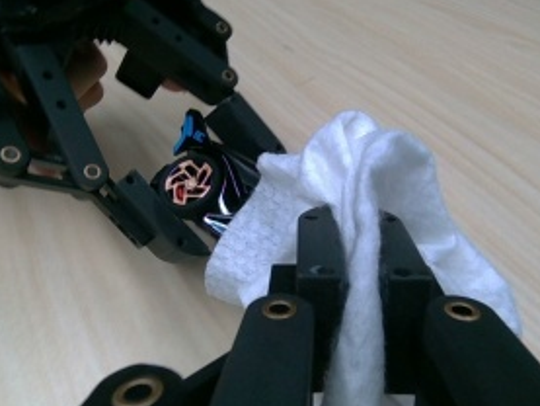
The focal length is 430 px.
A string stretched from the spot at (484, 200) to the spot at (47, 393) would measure two hundred twelve millimetres.
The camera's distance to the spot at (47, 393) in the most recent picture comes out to one hundred sixty-three millimetres.
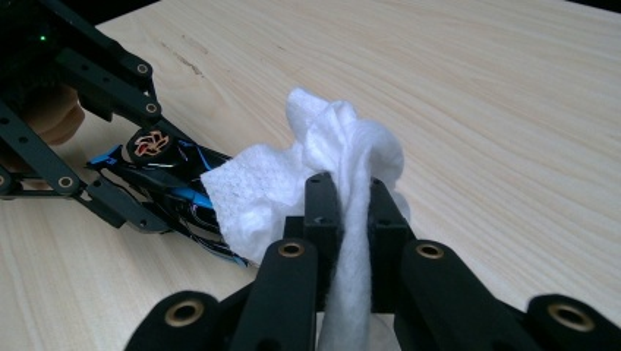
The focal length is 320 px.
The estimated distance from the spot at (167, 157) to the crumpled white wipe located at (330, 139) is ninety-three millimetres.
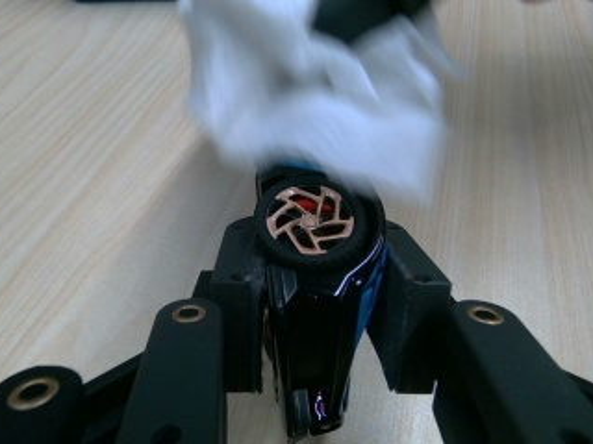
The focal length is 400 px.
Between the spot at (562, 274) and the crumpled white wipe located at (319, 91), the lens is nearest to the crumpled white wipe located at (319, 91).
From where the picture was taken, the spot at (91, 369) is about one hundred twenty-one millimetres away.
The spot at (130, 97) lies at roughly two hundred two millimetres from the camera.
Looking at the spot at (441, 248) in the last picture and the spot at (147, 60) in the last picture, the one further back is the spot at (147, 60) in the last picture.
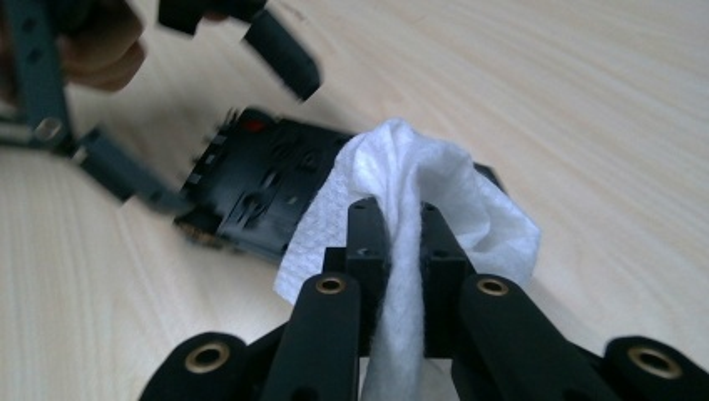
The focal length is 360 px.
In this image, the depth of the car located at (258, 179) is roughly one hundred fifty-nine millimetres.
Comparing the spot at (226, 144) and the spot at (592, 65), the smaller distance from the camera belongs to the spot at (226, 144).
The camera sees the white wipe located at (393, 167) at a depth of ninety-two millimetres.
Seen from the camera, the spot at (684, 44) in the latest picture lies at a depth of two hundred thirty-two millimetres.
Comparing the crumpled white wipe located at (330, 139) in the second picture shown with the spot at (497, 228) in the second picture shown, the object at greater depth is the spot at (497, 228) in the second picture shown.
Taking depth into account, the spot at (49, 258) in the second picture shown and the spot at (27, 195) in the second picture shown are seventy-seven millimetres apart.
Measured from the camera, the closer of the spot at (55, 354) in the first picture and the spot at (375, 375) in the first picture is the spot at (375, 375) in the first picture.
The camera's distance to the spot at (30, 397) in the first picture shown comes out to one hundred sixty-three millimetres.
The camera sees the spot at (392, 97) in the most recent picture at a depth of two hundred thirty-three millimetres.
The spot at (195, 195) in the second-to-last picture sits one hundred sixty-six millimetres from the camera.
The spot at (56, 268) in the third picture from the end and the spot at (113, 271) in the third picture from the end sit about thirty-seven millimetres from each other.
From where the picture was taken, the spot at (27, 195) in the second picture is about one hundred thirty-eight millimetres away.
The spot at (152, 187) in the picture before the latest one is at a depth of one hundred sixty-seven millimetres.
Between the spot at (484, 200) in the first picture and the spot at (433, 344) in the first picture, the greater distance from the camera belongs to the spot at (484, 200) in the first picture.
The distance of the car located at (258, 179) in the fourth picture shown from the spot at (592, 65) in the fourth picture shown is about two hundred twenty millimetres.
